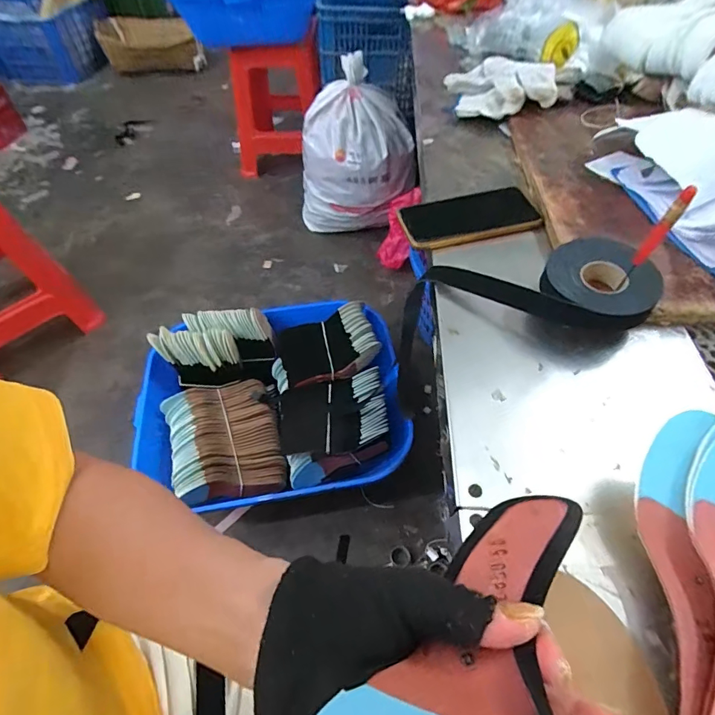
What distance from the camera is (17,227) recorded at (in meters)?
1.11

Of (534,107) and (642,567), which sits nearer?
(642,567)

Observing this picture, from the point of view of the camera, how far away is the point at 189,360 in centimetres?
103.5

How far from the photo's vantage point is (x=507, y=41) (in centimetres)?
72.0

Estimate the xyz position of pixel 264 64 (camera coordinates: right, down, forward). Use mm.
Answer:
(-346, -1086, 1612)

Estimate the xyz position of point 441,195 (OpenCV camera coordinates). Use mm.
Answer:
(109, -210, 564)

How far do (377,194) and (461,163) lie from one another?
0.90 m

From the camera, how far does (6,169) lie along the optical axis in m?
1.94

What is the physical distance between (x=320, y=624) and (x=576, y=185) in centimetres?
55.5

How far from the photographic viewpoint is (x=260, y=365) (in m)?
1.12

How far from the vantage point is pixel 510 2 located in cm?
74.9

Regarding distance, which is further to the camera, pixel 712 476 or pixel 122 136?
pixel 122 136

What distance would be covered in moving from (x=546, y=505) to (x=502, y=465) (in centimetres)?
7.5

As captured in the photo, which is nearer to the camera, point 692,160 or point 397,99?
point 692,160

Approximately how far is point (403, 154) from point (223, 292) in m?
0.73

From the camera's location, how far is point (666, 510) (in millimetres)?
288

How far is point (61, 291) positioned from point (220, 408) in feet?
2.13

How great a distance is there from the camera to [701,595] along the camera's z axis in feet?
0.88

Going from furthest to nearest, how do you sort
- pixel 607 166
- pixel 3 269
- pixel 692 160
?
1. pixel 3 269
2. pixel 607 166
3. pixel 692 160

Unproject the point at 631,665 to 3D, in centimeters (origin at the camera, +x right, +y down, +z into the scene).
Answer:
(16.7, 18.8, 26.5)

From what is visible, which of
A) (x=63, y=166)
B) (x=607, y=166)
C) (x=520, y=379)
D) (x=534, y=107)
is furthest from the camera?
(x=63, y=166)

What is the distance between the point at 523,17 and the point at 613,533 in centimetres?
83.2

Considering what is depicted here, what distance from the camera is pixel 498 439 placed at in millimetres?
358
